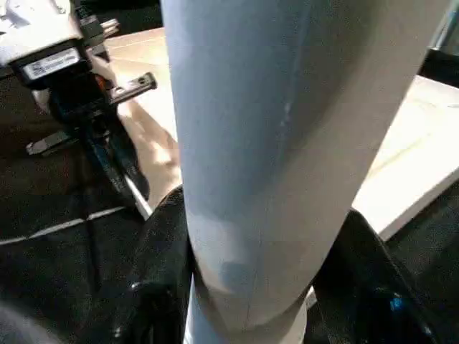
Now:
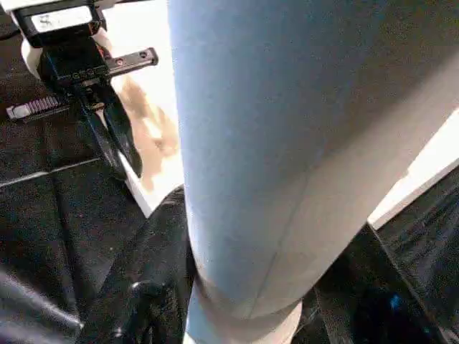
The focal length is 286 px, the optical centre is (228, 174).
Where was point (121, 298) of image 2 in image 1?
on the gripper
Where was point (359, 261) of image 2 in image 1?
on the gripper
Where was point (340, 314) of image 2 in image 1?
on the gripper
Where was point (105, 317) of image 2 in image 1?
on the gripper
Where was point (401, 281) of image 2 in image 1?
on the gripper
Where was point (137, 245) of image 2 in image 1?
on the gripper
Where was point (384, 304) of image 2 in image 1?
on the gripper
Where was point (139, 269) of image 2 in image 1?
on the gripper
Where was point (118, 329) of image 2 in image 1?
on the gripper
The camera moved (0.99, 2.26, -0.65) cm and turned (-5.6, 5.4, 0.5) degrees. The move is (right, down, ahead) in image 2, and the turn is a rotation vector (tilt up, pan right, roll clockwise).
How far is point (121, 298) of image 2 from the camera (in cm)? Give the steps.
Same point in image 1: it moves with the camera, so can't triangulate
Depth ≈ 6.0 cm
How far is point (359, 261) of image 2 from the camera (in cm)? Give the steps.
Same point in image 1: it moves with the camera, so can't triangulate
Depth ≈ 7.0 cm
